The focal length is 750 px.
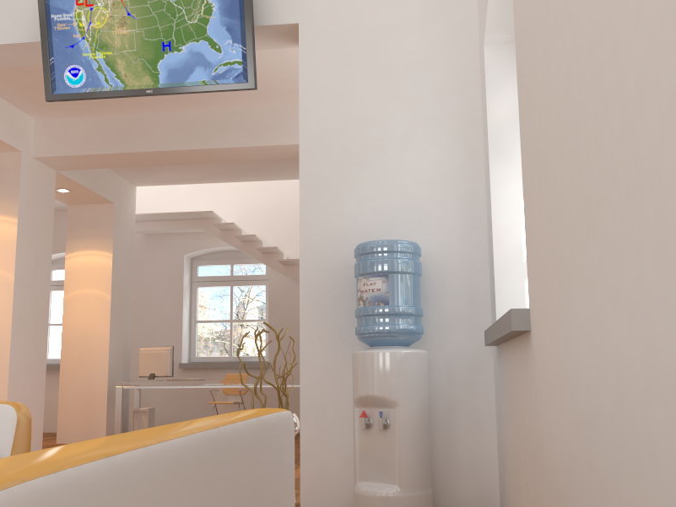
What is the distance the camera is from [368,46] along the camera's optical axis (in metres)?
4.69

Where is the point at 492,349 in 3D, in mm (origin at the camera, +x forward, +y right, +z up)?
(4298, 884, -551)

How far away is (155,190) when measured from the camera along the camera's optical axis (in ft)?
37.8

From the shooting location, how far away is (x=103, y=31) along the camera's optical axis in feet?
15.5

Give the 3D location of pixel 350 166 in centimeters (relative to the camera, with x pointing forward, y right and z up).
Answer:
(457, 8, 53)

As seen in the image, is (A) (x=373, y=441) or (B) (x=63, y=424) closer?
(A) (x=373, y=441)

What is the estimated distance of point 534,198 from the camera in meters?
2.52

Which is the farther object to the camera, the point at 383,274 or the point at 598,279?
the point at 383,274

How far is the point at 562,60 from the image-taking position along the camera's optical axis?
1.97m

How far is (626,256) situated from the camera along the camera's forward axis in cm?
140

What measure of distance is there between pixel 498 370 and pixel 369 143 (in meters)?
1.57

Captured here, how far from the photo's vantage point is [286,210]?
11228mm

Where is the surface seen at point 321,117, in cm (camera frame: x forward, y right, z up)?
(465, -11, 84)

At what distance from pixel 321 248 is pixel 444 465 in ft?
4.73

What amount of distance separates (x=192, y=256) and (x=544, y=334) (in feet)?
31.5

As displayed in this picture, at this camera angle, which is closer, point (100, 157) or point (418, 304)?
point (418, 304)

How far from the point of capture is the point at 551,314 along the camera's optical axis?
2.26 metres

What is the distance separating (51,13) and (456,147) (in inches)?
107

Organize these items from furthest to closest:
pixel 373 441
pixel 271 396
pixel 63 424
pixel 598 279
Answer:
pixel 271 396 → pixel 63 424 → pixel 373 441 → pixel 598 279

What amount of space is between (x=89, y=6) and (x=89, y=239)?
17.0 ft

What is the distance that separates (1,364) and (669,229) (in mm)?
6990

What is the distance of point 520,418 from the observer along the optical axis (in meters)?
3.10

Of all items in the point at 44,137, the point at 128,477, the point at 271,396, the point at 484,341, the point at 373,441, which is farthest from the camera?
the point at 271,396
